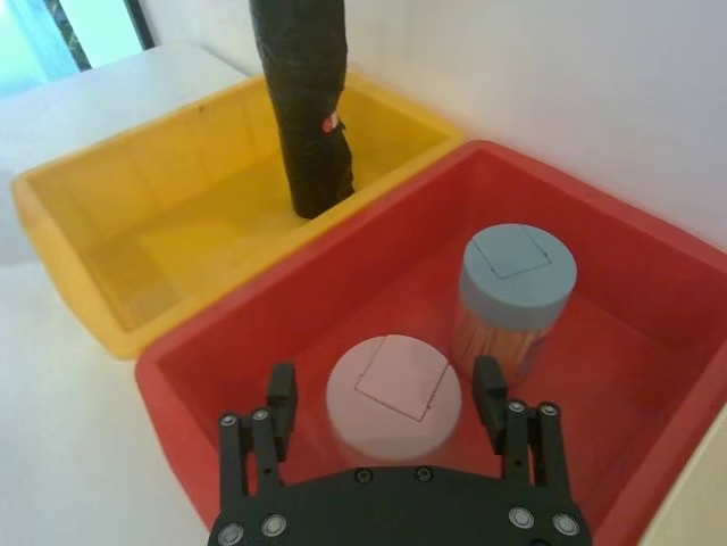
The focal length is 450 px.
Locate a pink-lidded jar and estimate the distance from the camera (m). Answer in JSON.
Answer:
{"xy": [394, 397], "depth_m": 0.161}

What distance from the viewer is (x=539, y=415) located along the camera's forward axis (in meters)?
0.14

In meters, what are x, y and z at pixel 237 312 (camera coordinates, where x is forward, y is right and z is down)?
(0.211, -0.060, 0.018)

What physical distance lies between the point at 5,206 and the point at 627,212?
0.47 m

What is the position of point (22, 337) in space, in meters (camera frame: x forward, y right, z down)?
(0.292, -0.227, 0.042)

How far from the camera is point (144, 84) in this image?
1.585 ft

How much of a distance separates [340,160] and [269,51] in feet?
0.28

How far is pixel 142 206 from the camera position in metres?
0.34

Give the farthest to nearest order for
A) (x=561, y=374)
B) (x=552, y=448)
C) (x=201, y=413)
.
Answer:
1. (x=561, y=374)
2. (x=201, y=413)
3. (x=552, y=448)

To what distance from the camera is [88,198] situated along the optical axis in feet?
1.01

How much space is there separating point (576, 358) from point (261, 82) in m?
0.29

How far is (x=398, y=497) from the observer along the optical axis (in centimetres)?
10.3

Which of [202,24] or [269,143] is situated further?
[202,24]

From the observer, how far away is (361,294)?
273 mm

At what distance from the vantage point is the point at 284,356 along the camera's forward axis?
254mm

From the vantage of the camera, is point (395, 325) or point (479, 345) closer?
point (479, 345)

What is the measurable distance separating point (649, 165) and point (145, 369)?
28.1 cm

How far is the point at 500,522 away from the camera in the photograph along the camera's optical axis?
0.318ft
